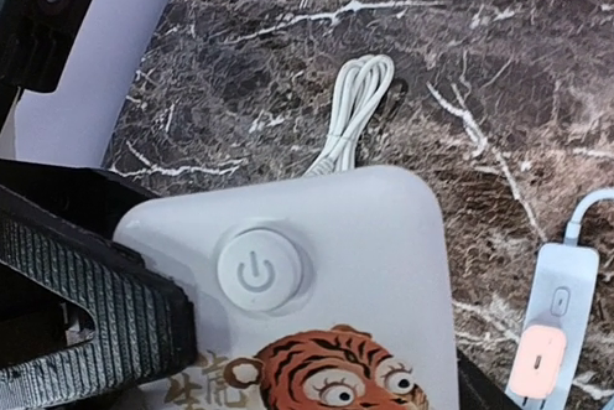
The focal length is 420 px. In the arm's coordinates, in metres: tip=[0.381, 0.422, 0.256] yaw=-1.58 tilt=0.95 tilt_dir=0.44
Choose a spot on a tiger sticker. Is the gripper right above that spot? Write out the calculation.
Tiger sticker: pixel (326, 390)
Going straight down, the gripper lands at: (298, 371)
Error right in the image ≈ 0.024 m
Error up in the image ≈ 0.002 m
Image right, in the arm's axes = (cos(yaw), sin(yaw)) = (cos(-1.58), sin(-1.58)) = (-0.009, -1.000)
Image up, in the arm's axes = (-sin(yaw), cos(yaw)) = (1.000, -0.009)
Move = error right * image right + error up * image up = 0.024 * (-0.009, -1.000) + 0.002 * (1.000, -0.009) = (0.002, -0.024) m
Target = tip + move = (0.381, 0.422) + (0.002, -0.024) = (0.383, 0.398) m
Distance to move = sqrt(0.002^2 + (-0.024)^2) = 0.024 m
Lined up (within 0.02 m)? 0.024 >= 0.02, so no
